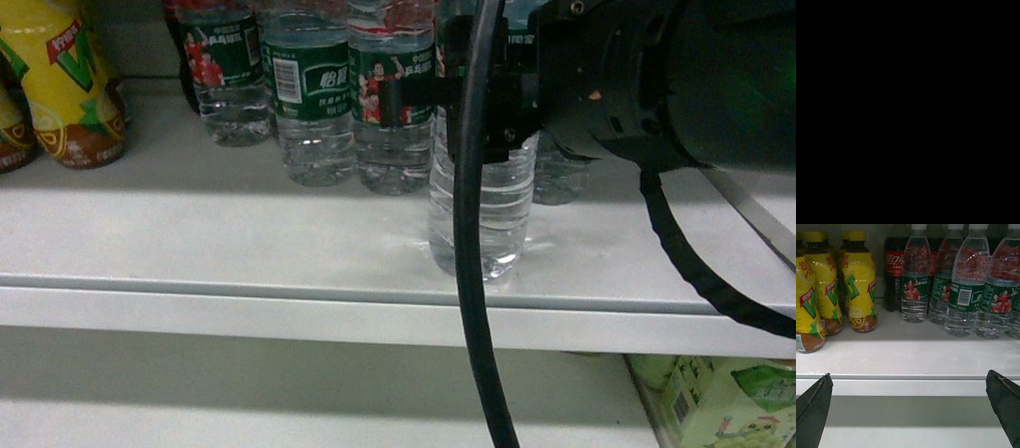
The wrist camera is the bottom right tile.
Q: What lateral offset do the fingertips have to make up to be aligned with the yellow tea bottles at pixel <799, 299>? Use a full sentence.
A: In the left-right direction, the yellow tea bottles at pixel <799, 299> are displaced from the claw by 0.157 meters left.
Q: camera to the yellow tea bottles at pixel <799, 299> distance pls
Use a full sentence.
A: The yellow tea bottles at pixel <799, 299> appear at a camera distance of 0.306 meters.
